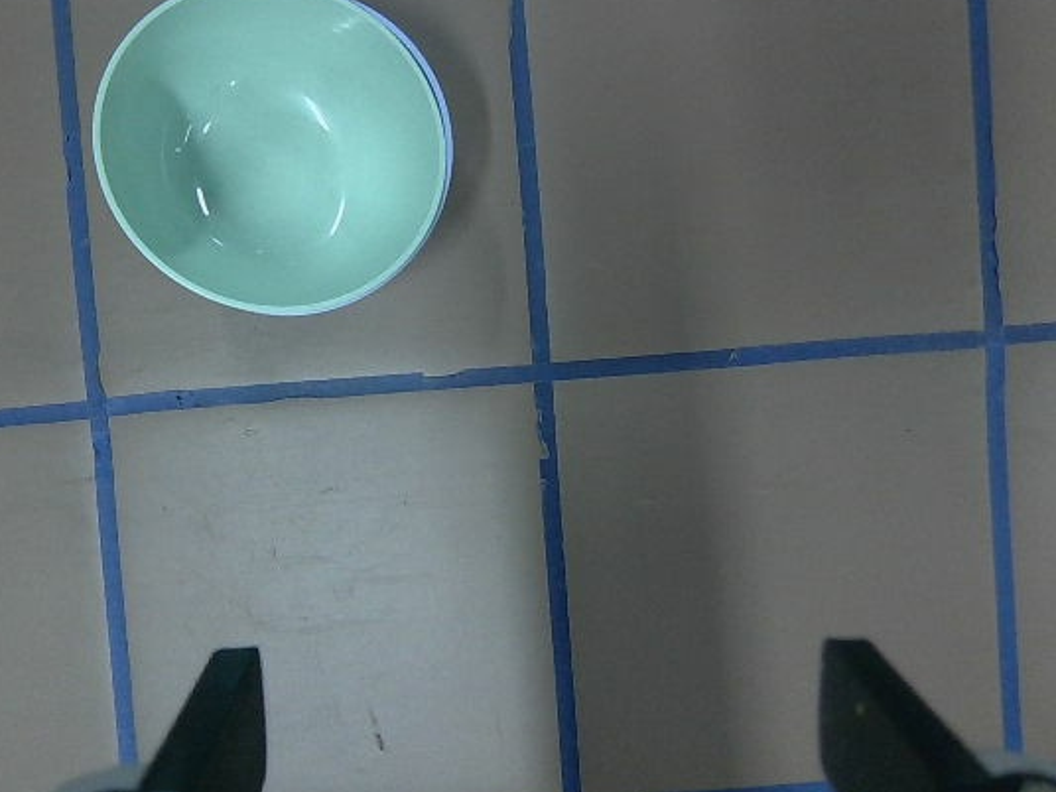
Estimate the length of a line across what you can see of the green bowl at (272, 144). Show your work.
Physical size ≈ 15.9 cm
Edge pixels: (99, 88), (443, 203)
Size in the image = sqrt((443 - 99)^2 + (203 - 88)^2) = 363 px
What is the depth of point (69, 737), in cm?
51.5
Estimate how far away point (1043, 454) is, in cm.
49.8
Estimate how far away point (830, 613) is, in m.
0.508
